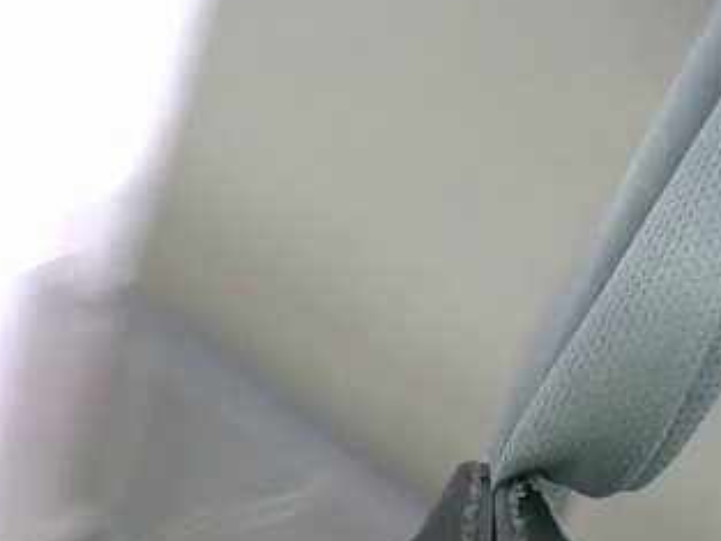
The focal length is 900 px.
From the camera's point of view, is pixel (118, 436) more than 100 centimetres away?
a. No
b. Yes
a
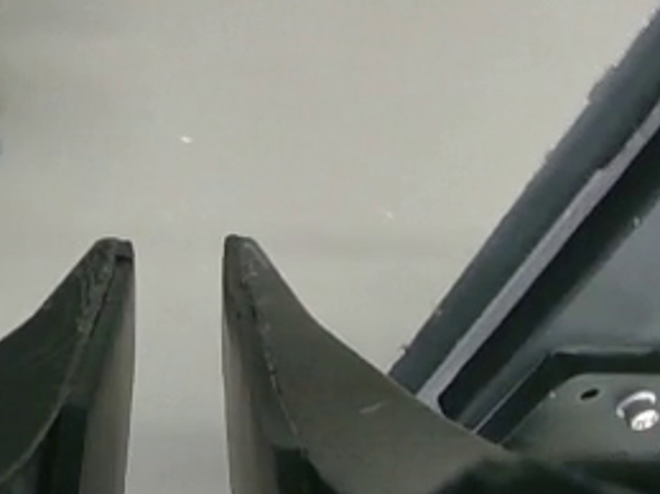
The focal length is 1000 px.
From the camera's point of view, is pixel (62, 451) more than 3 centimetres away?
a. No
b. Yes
b
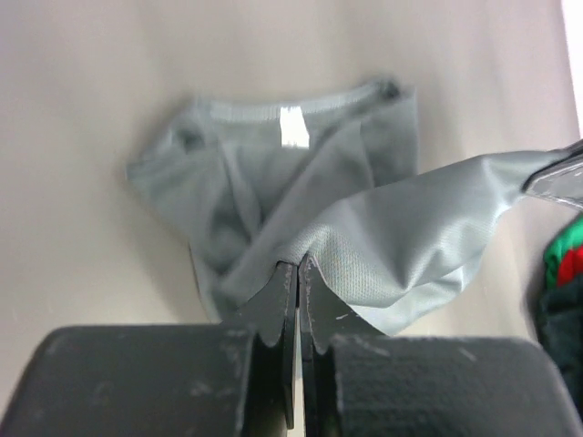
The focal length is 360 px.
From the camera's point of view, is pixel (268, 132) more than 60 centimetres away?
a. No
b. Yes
a
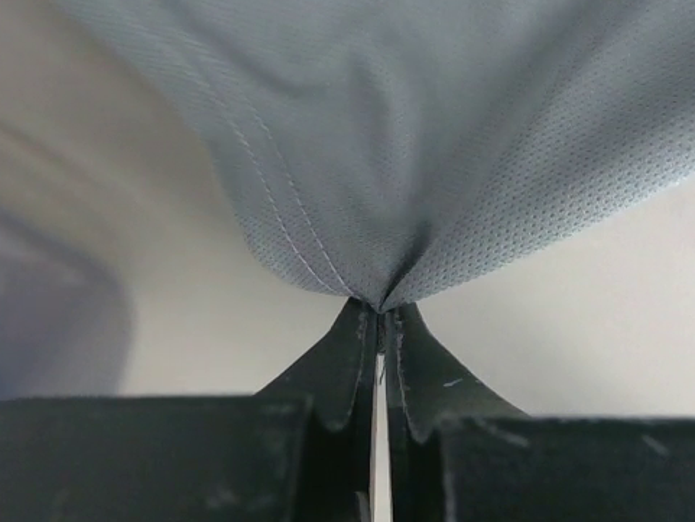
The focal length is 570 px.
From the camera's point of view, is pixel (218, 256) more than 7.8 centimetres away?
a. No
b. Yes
b
